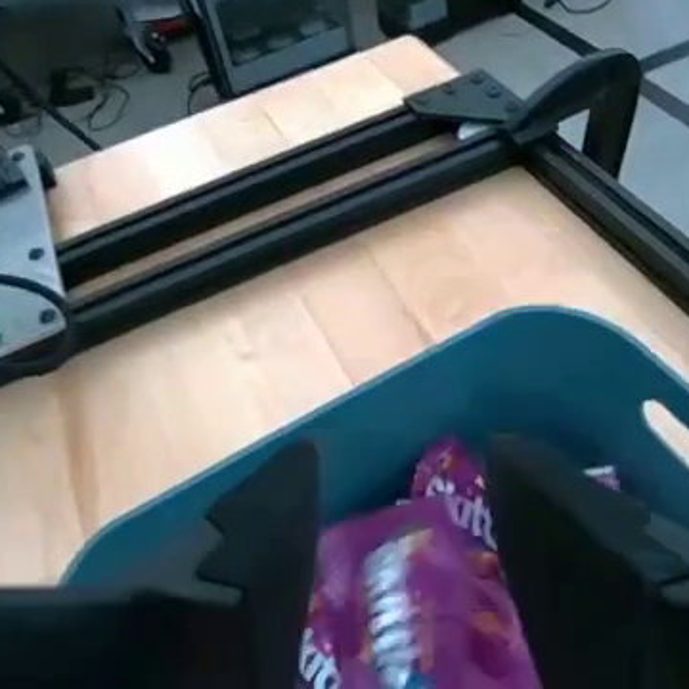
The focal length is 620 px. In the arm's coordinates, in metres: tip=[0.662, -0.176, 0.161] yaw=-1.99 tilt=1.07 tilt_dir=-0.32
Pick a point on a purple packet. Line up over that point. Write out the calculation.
Purple packet: at (427, 632)
Spot straight below the gripper: (441, 635)
Error right in the picture ≈ -0.004 m
Error up in the picture ≈ 0.002 m
Picture right, in the arm's axes = (cos(yaw), sin(yaw)) = (cos(-1.99), sin(-1.99)) = (-0.407, -0.913)
Picture up, in the arm's axes = (-sin(yaw), cos(yaw)) = (0.913, -0.407)
Move = error right × picture right + error up × picture up = -0.004 × (-0.407, -0.913) + 0.002 × (0.913, -0.407) = (0.003, 0.003) m
Goal = tip + move = (0.662, -0.176) + (0.003, 0.003) = (0.665, -0.173) m
Distance to move = √(0.003² + 0.003²) = 0.004 m
Lined up to begin with (within 0.02 m)? 0.004 < 0.02, so yes
